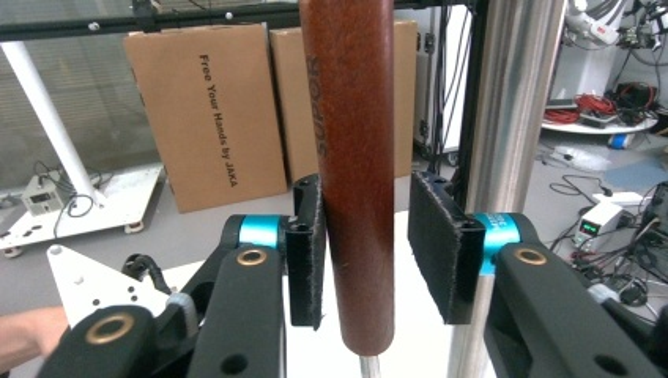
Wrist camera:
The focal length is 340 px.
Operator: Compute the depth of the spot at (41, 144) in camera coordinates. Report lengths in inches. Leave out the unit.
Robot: 87.3
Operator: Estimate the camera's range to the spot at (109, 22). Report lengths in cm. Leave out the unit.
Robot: 87.8
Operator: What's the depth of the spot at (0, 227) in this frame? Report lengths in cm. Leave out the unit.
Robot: 187.7
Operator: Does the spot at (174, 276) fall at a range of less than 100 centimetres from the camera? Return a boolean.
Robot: True
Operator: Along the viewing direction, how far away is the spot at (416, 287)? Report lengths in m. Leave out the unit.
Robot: 0.488
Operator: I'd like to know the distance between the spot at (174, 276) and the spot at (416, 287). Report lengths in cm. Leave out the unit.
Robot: 39.4
